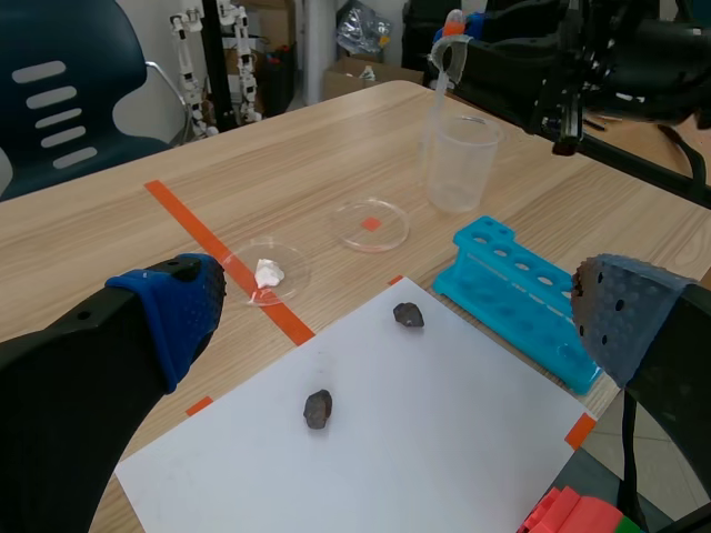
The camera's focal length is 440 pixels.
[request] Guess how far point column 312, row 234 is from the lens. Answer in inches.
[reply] 19.3
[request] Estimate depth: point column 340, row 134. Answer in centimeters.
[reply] 67.1
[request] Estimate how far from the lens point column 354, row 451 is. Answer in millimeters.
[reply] 315
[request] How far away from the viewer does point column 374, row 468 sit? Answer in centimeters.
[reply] 30.7
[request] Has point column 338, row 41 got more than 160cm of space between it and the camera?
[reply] Yes.
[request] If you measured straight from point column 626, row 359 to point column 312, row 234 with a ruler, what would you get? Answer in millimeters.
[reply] 419
